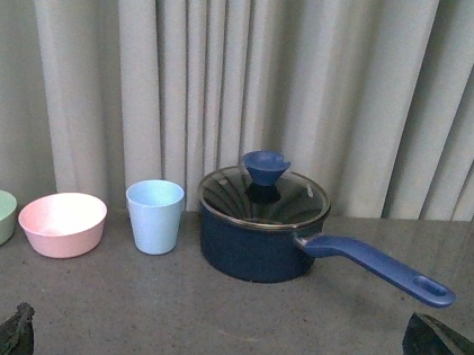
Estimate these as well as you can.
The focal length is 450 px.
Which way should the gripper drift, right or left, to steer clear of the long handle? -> left
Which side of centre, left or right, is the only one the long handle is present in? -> right
